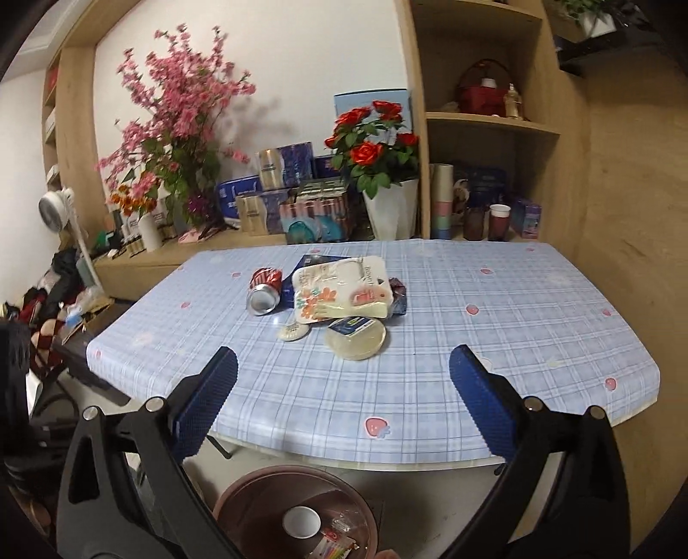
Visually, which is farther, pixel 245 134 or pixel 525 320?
pixel 245 134

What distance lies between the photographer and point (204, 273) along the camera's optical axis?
0.690m

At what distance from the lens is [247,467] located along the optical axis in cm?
61.1

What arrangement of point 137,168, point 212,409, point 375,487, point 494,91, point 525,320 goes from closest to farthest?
point 212,409, point 525,320, point 375,487, point 494,91, point 137,168

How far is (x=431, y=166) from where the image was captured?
0.658 metres

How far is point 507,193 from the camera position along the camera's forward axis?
0.829m

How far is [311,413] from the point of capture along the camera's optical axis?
0.290 meters

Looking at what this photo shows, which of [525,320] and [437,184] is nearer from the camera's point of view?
[525,320]

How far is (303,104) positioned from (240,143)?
0.348 metres

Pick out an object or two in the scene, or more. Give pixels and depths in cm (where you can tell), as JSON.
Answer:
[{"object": "pile mid-table", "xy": [538, 327], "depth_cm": 35.5}, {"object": "bin", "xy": [251, 512]}]

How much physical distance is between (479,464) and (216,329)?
47.5 cm

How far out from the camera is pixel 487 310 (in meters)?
0.418

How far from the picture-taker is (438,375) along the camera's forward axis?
31.8cm

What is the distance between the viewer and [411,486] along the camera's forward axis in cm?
52.7

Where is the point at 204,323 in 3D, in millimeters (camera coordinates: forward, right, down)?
(473, -282, 95)

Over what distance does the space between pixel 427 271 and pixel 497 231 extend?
1.090 ft

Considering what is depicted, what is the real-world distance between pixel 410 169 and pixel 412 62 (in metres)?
0.299

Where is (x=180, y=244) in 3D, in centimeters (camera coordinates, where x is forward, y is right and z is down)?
(110.7, -79.9, -15.2)
